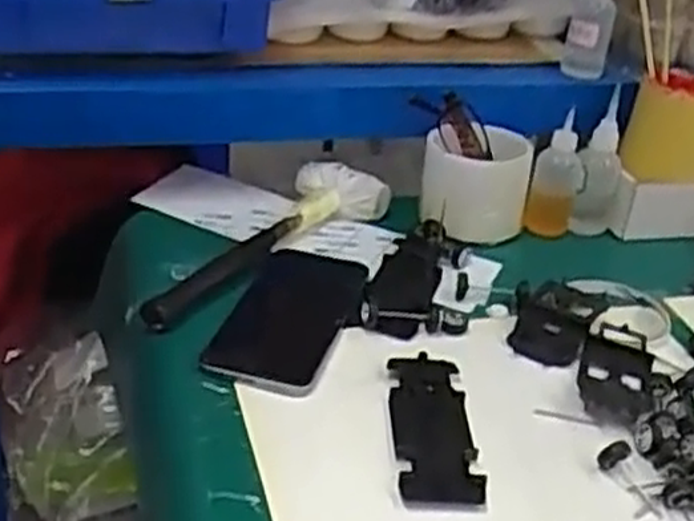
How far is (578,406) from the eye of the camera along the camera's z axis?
24.32 inches

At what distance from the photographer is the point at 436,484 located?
0.54m

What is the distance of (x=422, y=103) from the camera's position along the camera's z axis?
0.84 meters

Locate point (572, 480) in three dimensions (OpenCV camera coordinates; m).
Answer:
(0.129, 0.126, 0.558)

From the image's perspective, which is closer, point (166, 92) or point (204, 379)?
point (204, 379)

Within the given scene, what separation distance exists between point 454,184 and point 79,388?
380mm

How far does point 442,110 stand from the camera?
789 millimetres

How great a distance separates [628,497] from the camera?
0.55 metres

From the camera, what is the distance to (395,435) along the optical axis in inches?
22.12

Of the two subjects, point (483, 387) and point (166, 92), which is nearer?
point (483, 387)

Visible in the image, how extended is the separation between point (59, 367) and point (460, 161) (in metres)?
0.41

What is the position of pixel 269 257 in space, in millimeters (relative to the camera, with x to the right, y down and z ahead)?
(-58, -3, 728)

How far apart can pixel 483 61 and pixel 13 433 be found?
54.8 centimetres

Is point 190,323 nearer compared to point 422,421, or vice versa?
point 422,421

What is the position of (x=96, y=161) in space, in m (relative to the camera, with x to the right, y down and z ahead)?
(-0.203, -0.080, 0.783)

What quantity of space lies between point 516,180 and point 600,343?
7.25 inches

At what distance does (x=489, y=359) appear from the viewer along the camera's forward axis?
2.148ft

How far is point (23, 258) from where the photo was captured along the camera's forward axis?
34.92 inches

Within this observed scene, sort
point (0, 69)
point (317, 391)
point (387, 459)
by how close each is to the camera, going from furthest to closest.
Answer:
1. point (0, 69)
2. point (317, 391)
3. point (387, 459)

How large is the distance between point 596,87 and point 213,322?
1.310ft

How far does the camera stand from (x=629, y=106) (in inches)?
32.21

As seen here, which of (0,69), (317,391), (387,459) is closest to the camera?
(387,459)

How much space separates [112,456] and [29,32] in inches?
15.39
